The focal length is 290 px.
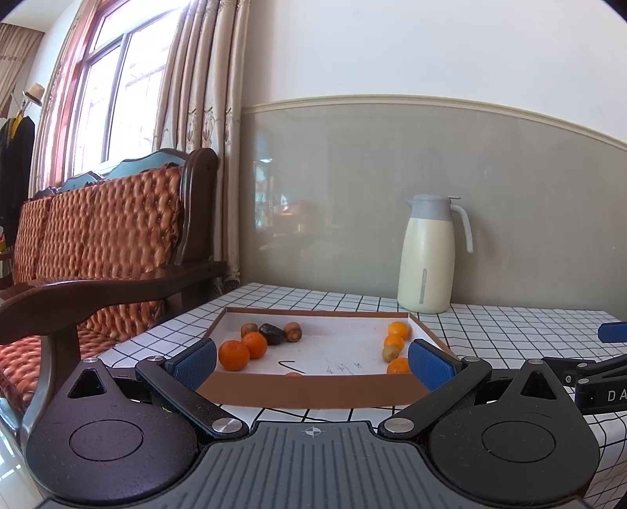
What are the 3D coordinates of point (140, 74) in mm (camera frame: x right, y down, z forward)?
(-933, -1060, 1112)

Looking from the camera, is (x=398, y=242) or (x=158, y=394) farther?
(x=398, y=242)

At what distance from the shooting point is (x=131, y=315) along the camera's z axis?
73.3 centimetres

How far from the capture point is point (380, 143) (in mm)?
750

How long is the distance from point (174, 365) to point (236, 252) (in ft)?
2.69

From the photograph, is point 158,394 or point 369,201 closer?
point 158,394

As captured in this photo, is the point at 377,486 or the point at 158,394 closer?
the point at 377,486

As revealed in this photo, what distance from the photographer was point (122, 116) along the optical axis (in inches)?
46.16

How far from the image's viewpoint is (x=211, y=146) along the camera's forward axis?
0.82 metres

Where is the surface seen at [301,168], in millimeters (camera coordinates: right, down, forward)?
(-34, -297, 826)

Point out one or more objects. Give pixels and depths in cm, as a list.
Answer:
- dark fruit (272, 333): 45.2 cm
- cream thermos jug (428, 255): 62.4 cm
- wooden bench (98, 250): 81.5 cm
- shallow brown cardboard box (309, 391): 30.0 cm

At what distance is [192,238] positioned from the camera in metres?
0.77

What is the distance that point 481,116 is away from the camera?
646 millimetres

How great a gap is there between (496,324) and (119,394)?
0.69 m

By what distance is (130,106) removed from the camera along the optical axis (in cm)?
115.0

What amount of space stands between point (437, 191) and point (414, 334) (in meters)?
0.44

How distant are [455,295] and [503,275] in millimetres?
157

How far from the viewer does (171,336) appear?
46.3cm
